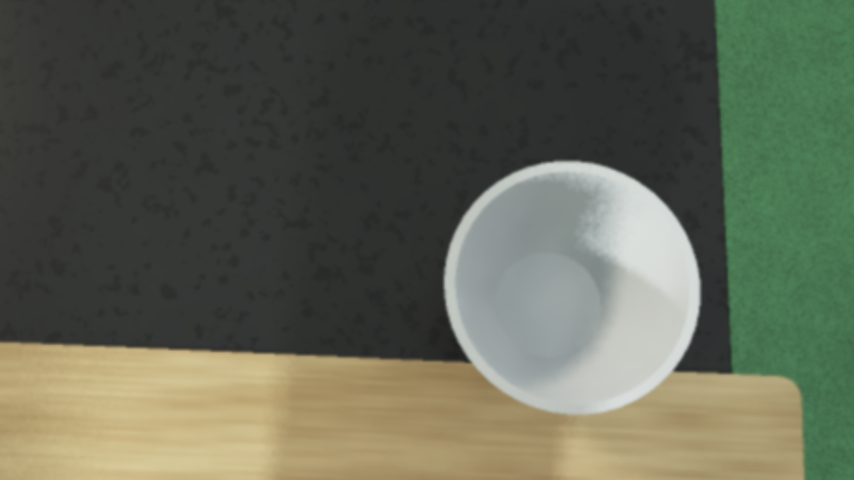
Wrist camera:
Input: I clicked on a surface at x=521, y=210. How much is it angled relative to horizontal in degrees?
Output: 66°
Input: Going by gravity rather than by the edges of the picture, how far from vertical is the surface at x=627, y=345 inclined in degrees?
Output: 27°
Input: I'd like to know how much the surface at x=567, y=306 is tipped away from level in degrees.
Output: 0°
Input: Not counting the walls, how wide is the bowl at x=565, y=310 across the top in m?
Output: 0.103 metres
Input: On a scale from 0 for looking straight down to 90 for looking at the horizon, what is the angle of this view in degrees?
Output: 13°
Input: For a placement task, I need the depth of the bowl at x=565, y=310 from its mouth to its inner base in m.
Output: 0.057 metres
